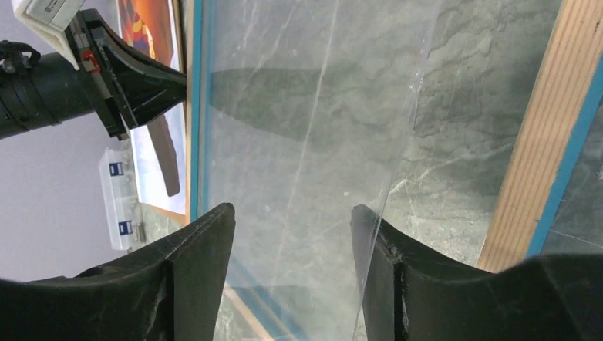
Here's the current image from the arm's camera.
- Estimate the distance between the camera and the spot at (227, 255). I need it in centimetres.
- 13.7 centimetres.
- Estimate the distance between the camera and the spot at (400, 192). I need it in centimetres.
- 18.4 centimetres.
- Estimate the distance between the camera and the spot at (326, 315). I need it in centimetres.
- 24.6 centimetres.
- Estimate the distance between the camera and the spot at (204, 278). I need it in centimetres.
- 10.6 centimetres.
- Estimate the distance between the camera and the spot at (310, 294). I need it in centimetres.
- 25.9 centimetres.
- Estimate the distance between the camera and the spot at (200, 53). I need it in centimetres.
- 35.0 centimetres.
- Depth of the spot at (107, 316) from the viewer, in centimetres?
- 5.5 centimetres.
